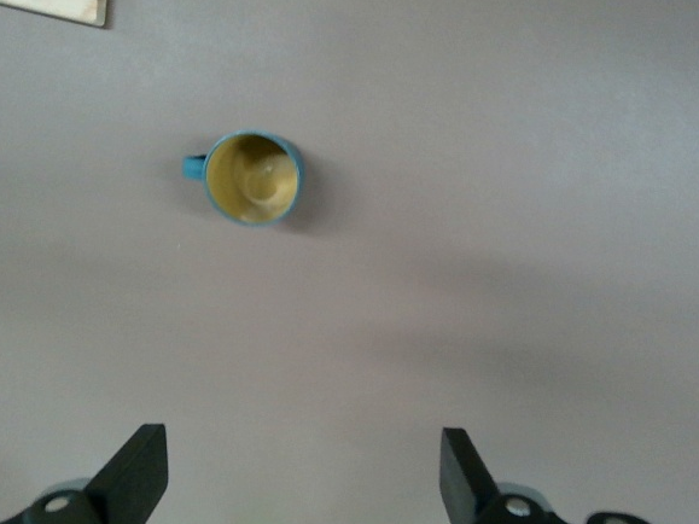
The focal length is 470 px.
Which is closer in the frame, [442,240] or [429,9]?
[429,9]

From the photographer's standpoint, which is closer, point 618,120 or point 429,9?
point 429,9

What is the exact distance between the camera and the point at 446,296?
20.87 inches

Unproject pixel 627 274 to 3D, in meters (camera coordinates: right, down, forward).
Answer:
(0.311, 0.014, 0.527)

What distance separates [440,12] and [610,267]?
32.8cm

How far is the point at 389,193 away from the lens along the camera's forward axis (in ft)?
1.640

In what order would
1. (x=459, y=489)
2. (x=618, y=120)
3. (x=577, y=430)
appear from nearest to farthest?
(x=459, y=489)
(x=618, y=120)
(x=577, y=430)

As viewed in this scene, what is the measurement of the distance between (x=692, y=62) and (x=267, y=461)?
0.643 m

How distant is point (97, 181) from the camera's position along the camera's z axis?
0.491 m

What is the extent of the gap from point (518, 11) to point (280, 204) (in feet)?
0.991

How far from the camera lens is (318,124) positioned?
0.481 metres

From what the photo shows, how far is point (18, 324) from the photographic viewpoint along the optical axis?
0.531m

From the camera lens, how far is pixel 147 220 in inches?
19.81

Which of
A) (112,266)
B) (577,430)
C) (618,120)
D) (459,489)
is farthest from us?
(577,430)

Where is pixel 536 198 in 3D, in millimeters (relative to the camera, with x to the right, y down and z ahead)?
(200, -68, 503)

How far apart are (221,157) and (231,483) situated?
0.416m

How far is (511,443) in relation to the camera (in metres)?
0.581

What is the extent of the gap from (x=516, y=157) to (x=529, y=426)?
1.071 feet

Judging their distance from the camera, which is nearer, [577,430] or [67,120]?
[67,120]

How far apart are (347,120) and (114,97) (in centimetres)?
23.9

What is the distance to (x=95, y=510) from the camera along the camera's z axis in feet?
0.360

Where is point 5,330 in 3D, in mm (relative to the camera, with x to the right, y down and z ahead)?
(-404, 80, 533)

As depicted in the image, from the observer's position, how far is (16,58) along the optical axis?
18.05 inches
